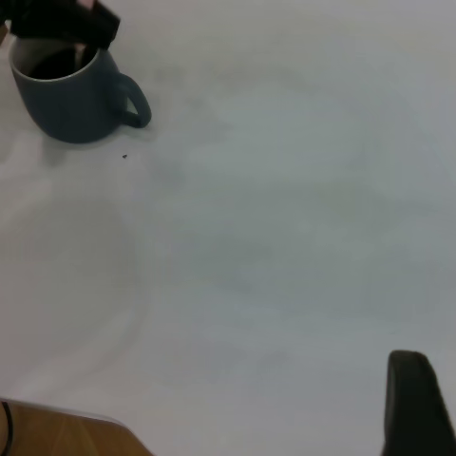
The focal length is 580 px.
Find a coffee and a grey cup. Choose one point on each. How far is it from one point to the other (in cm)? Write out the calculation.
Coffee: at (59, 66), depth ~ 58.6 cm
Grey cup: at (80, 106), depth ~ 55.2 cm
Difference across the image ~ 5.9 cm
Depth difference = 58.6 - 55.2 = 3.4 cm
Total distance = sqrt(difference across the image**2 + depth difference**2) = sqrt(5.9**2 + 3.4**2) = 6.8 cm
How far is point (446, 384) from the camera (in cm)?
47.3
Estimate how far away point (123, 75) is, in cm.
57.1
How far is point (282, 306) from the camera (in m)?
0.51
